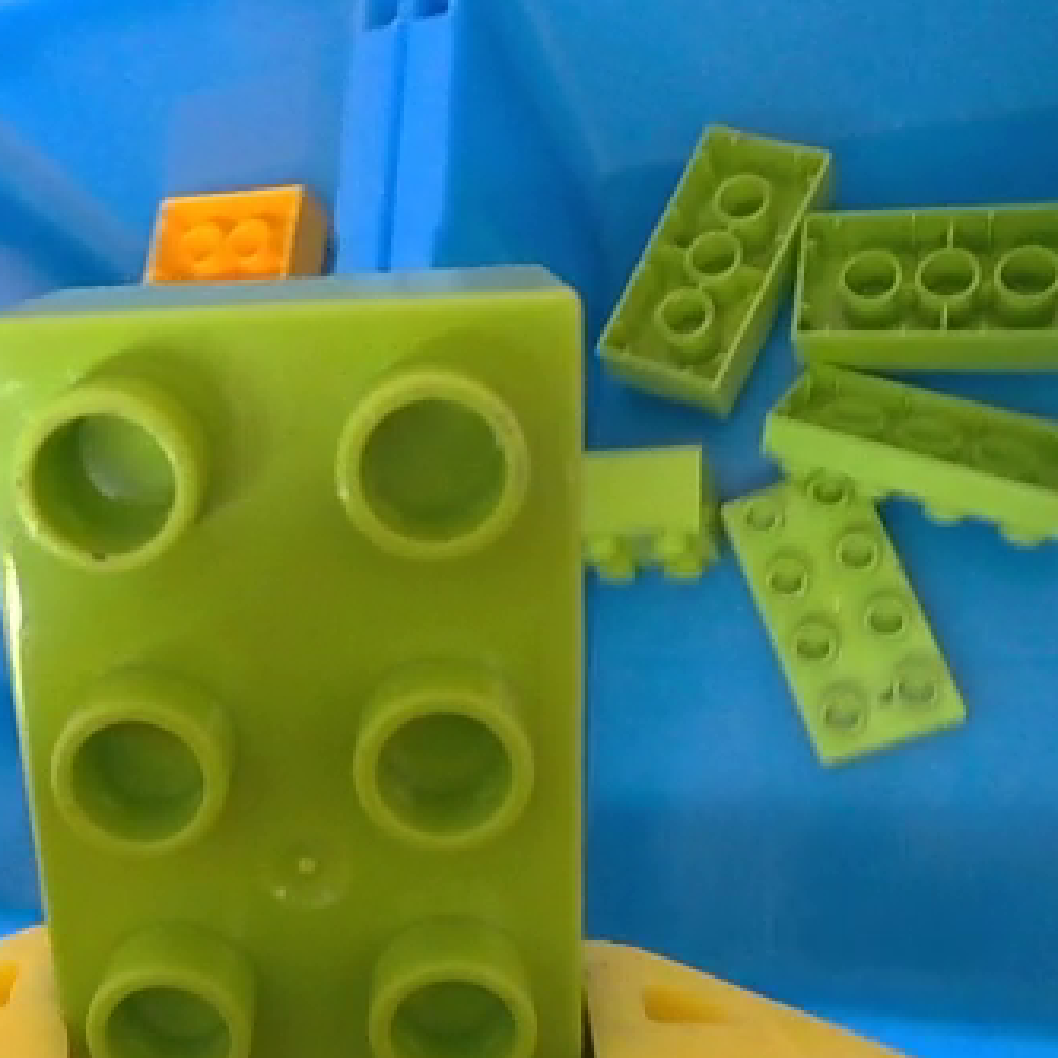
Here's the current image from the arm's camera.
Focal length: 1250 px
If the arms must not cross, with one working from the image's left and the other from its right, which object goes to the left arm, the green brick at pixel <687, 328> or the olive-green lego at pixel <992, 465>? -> the green brick
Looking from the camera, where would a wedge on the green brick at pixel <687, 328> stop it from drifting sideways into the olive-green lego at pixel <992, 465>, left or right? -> right
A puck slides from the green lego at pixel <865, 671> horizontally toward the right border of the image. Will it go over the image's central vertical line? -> no
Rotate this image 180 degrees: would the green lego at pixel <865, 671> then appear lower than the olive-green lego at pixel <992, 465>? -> no
